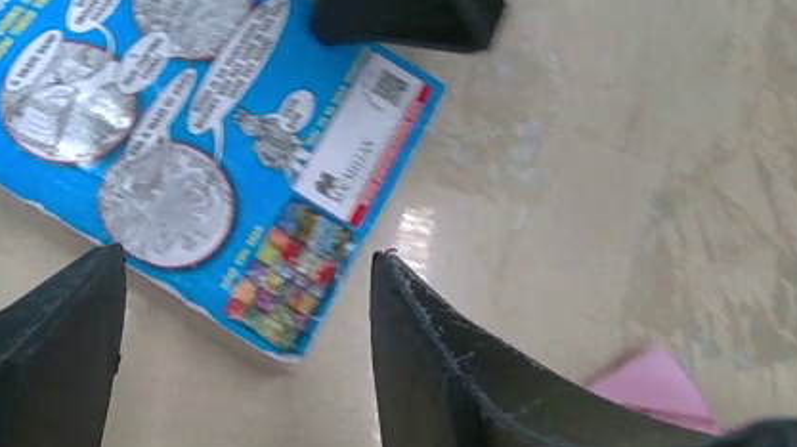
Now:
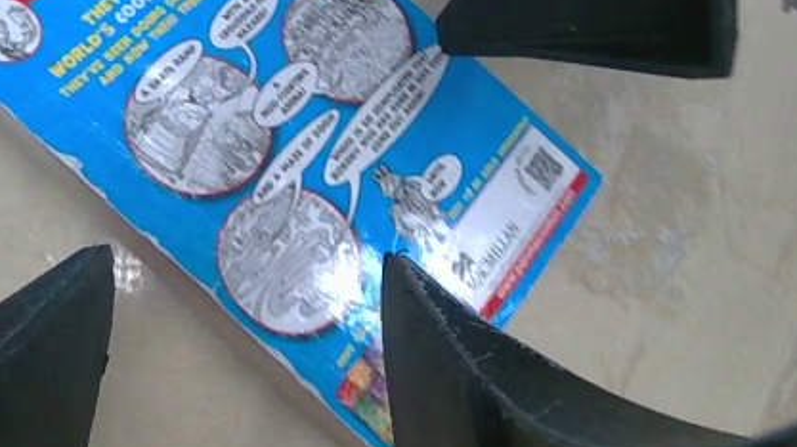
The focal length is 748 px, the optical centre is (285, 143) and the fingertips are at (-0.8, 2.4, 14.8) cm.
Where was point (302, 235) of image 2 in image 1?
[176, 181]
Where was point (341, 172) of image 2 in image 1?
[204, 122]
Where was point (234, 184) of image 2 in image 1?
[108, 147]
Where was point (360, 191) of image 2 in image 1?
[224, 135]
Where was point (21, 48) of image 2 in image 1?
out of view
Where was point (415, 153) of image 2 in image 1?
[270, 94]
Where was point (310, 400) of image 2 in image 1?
[200, 319]
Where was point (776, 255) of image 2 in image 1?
[624, 129]
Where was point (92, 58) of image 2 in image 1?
out of view
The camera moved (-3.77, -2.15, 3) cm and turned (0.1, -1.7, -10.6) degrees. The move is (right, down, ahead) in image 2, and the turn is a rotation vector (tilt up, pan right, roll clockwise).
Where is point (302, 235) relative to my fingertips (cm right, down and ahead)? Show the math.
In image 1: (176, 181)
Lens distortion: small
With the camera's turn undone = (176, 181) rotated by (-0.1, 1.7, 10.6) degrees = (193, 164)
Parallax in x = 193 - 302 = -109 px
Pixels from centre = 193 - 285 = -92 px
Depth = (focal length * move right - pixels from centre * move ahead) / parallax = (748 * (-3.77) - (-92) * 3) / (-109) = (-2819.96 - (-276)) / (-109) = -2543.96 / (-109) = 23.3 cm
Right of the camera = (x - centre x) * depth / focal length = (302 - 285) * 23.3 / 748 = 0.5 cm
Down from the camera = (y - centre y) * depth / focal length = (235 - 143) * 23.3 / 748 = 2.9 cm
From the fingertips = (right, down, depth) - fingertips = (0.5, 2.9, 23.3) - (-0.8, 2.4, 14.8) = (1.3, 0.5, 8.5) cm
Would closing now pinch that exact spot? no
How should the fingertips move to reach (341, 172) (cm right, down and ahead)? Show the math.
In image 1: (204, 122)
Lens distortion: small
With the camera's turn undone = (204, 122) rotated by (-0.1, 1.7, 10.6) degrees = (231, 111)
Parallax in x = 231 - 341 = -110 px
Pixels from centre = 231 - 285 = -54 px
Depth = (focal length * move right - pixels from centre * move ahead) / parallax = (748 * (-3.77) - (-54) * 3) / (-110) = (-2819.96 - (-162)) / (-110) = -2657.96 / (-110) = 24.2 cm
Right of the camera = (x - centre x) * depth / focal length = (341 - 285) * 24.2 / 748 = 1.8 cm
Down from the camera = (y - centre y) * depth / focal length = (172 - 143) * 24.2 / 748 = 0.9 cm
From the fingertips = (right, down, depth) - fingertips = (1.8, 0.9, 24.2) - (-0.8, 2.4, 14.8) = (2.6, -1.5, 9.4) cm
Would closing now pinch that exact spot? no
